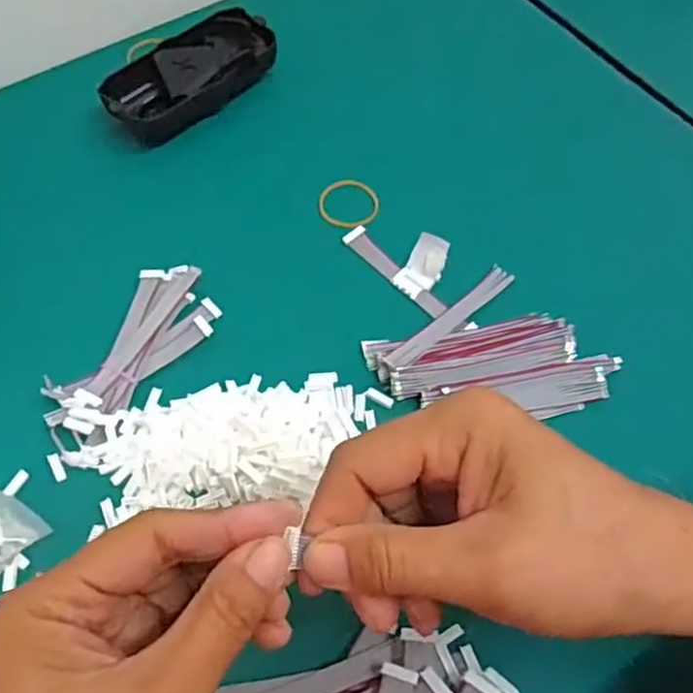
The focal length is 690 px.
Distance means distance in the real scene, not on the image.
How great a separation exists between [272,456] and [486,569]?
13.5 centimetres

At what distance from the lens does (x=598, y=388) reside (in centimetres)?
32.5

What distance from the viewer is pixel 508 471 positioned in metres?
0.198

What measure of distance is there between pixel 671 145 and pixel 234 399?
12.28 inches

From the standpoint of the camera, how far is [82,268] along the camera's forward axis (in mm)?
493

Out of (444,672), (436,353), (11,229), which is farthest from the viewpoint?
(11,229)

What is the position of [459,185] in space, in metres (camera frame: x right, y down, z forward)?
(0.082, -0.117, 0.502)

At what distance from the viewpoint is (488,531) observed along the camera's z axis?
0.627 feet

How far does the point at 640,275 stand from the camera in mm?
466

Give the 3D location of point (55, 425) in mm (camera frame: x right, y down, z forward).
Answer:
(-135, 37, 319)

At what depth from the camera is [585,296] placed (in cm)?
49.4

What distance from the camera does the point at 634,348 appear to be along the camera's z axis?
0.488m

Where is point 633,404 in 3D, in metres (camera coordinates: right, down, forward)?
(0.205, 0.042, 0.494)

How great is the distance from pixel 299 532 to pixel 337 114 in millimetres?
363

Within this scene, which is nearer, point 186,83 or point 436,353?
point 436,353

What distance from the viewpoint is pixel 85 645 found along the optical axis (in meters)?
0.185

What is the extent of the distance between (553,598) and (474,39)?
395 millimetres

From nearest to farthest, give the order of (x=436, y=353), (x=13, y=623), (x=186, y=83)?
(x=13, y=623), (x=436, y=353), (x=186, y=83)

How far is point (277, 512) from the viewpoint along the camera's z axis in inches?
8.14

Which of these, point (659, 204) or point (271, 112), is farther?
point (271, 112)

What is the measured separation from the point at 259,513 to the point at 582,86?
1.231 feet

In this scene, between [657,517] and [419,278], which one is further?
[419,278]

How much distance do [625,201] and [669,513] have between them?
309 mm
